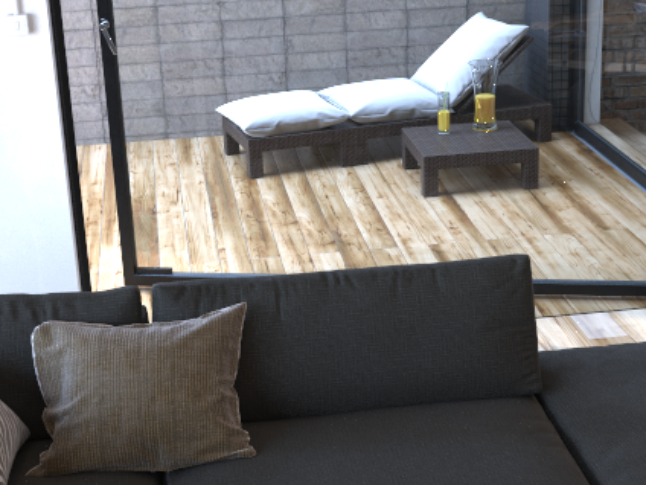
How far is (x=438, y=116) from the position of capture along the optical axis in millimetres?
4910

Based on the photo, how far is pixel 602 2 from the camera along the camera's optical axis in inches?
184

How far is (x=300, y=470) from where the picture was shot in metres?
3.03

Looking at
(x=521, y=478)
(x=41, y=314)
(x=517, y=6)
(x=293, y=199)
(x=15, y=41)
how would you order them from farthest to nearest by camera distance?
(x=293, y=199) > (x=517, y=6) > (x=15, y=41) > (x=41, y=314) > (x=521, y=478)

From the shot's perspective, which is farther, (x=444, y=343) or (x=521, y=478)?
(x=444, y=343)

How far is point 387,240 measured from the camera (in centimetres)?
510

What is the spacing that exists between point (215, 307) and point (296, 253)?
6.23ft

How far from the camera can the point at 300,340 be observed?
3286mm

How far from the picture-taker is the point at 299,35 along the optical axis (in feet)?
16.1

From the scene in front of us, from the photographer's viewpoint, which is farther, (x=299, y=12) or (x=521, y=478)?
(x=299, y=12)

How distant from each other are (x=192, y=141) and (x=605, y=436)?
7.87ft

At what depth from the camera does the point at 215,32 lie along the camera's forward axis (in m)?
4.94

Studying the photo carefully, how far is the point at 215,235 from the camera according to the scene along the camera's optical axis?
17.1 ft

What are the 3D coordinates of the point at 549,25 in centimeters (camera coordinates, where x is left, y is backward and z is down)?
(-79, -474, -76)

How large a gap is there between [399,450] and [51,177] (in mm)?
1702

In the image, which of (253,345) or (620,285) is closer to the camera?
(253,345)

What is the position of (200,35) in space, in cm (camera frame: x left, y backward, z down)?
(45, -495, -75)

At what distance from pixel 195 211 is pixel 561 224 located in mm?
1383

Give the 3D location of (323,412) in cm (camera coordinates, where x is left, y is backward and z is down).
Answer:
(0, -332, 42)

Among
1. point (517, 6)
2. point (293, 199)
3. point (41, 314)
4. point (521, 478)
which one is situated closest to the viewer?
point (521, 478)

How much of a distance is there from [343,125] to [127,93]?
2.70 ft

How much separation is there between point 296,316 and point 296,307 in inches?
0.9

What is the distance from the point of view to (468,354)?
3332mm
